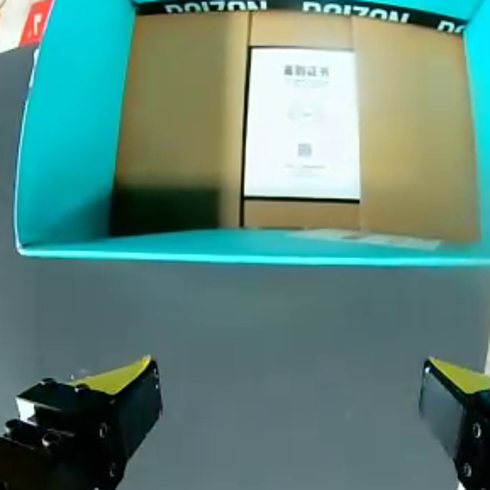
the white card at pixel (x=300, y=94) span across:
4.5 inches
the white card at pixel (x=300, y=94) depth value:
13.7 inches
